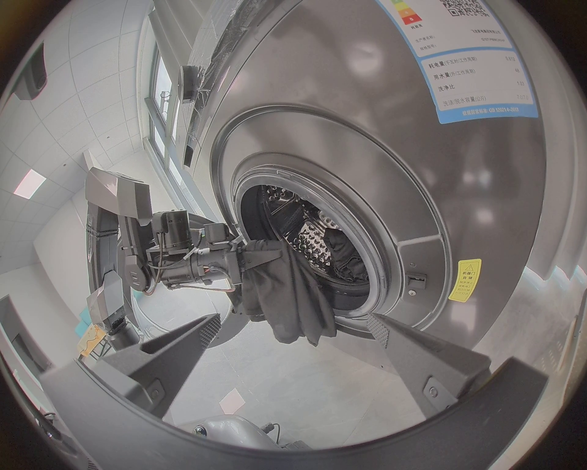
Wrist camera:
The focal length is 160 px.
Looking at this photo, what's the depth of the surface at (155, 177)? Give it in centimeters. 278.5
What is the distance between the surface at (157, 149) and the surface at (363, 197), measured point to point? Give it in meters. 4.259
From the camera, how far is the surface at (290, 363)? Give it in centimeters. 51.9
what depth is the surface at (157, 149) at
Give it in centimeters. 252.4
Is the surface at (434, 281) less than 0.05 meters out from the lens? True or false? false
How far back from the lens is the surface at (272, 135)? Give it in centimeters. 14.1
